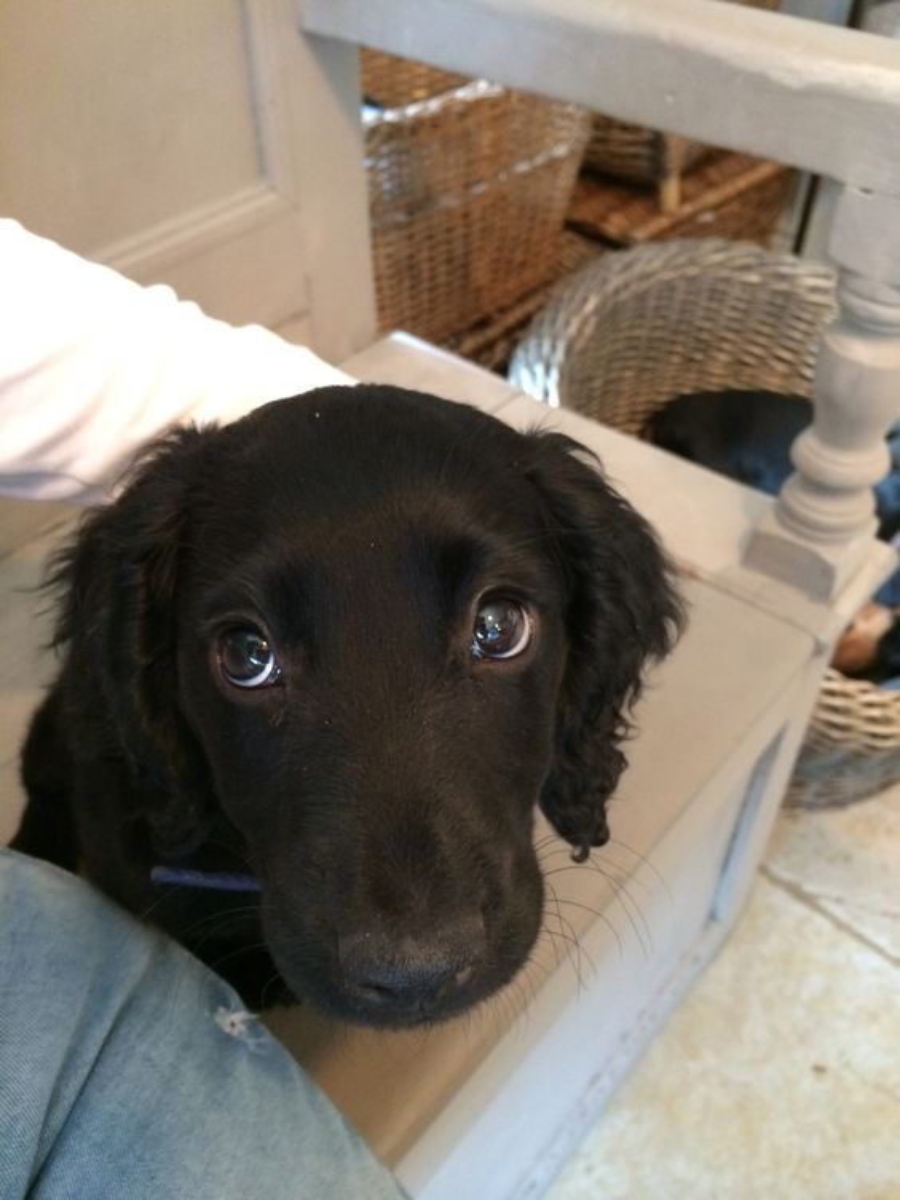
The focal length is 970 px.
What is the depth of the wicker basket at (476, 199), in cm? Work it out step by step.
Edge pixels: (460, 75), (460, 348)
Physical span ≈ 18.8 cm
Span in the image = 348 - 75 = 273 px
Depth = focal length × physical span / span in the image = 970 × 18.8 / 273 = 66.8 cm
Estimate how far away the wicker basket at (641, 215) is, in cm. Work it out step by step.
Edge pixels: (570, 205), (793, 195)
Physical span ≈ 20.7 cm
Span in the image = √((793 - 570)² + (205 - 195)²) = 223 px
Depth = focal length × physical span / span in the image = 970 × 20.7 / 223 = 90.0 cm
